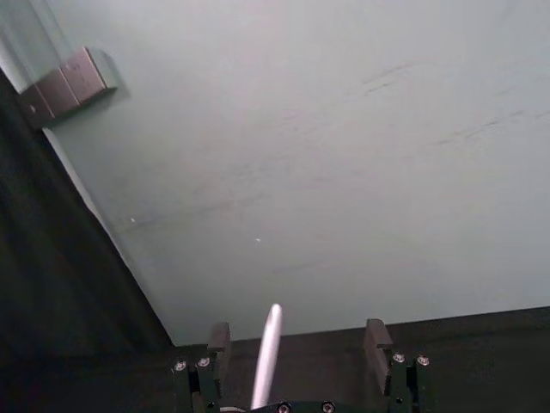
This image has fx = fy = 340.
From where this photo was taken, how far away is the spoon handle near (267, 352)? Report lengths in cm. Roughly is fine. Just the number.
22
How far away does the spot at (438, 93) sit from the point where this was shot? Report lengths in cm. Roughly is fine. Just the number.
58
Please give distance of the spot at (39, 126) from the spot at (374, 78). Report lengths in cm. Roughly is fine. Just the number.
78
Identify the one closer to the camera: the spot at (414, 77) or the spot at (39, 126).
spot at (414, 77)
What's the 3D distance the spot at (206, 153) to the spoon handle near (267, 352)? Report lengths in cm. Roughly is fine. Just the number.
59
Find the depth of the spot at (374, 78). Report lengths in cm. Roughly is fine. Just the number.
60
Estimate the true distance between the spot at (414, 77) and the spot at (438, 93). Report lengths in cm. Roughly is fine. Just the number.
5
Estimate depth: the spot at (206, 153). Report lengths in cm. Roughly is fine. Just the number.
75
